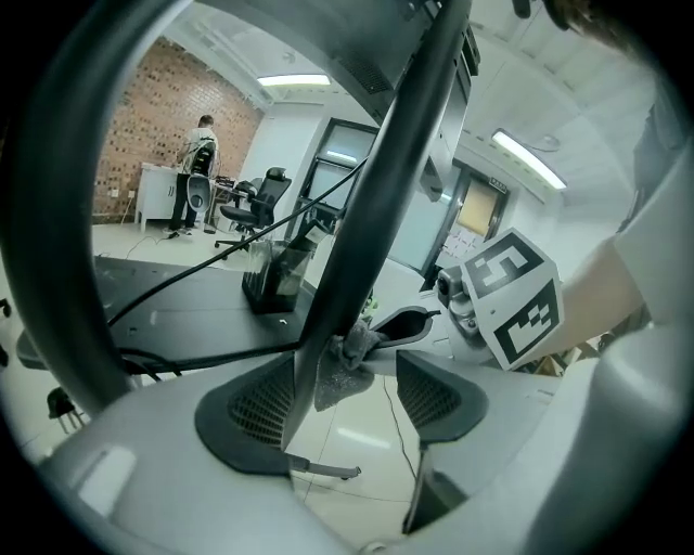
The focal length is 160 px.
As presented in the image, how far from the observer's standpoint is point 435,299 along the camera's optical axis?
16.9 cm

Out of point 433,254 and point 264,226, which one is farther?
point 433,254

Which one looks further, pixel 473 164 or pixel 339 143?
pixel 339 143

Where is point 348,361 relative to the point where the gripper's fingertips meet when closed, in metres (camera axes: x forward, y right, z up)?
(0.035, -0.006, -0.029)

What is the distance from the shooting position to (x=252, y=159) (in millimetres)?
2946

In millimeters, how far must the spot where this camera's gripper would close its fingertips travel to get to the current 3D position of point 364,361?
60

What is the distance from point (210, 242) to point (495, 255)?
287.4 cm

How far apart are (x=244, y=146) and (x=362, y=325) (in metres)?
4.469

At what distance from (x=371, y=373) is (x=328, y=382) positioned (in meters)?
0.048

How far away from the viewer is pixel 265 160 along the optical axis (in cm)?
289.2

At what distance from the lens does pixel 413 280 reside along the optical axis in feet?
6.338

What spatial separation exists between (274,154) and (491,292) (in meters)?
4.048

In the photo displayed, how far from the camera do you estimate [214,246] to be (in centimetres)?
192.4

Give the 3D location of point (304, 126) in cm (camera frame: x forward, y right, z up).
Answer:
(260.0, -84.9, 300.7)

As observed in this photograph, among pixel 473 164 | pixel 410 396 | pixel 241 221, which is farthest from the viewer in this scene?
pixel 473 164

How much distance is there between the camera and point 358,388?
0.151m

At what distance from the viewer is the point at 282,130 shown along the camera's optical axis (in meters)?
2.700

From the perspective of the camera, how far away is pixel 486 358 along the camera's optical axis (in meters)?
0.092

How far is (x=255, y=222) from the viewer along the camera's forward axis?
75.73 inches

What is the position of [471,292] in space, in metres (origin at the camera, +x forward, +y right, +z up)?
(0.110, 0.098, -0.014)

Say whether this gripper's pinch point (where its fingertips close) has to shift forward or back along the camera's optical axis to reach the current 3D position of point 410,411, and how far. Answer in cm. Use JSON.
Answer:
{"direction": "back", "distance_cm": 3.9}

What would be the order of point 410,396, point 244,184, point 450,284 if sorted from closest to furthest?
point 410,396
point 450,284
point 244,184

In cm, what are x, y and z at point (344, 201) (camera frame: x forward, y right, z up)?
(291.6, -3.4, 137.3)

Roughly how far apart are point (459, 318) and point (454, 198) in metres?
3.155

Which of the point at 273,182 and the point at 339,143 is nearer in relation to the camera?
the point at 273,182

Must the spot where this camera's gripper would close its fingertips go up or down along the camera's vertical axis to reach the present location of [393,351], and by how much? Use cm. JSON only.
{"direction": "down", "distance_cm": 2.1}

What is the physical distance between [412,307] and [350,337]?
0.270ft
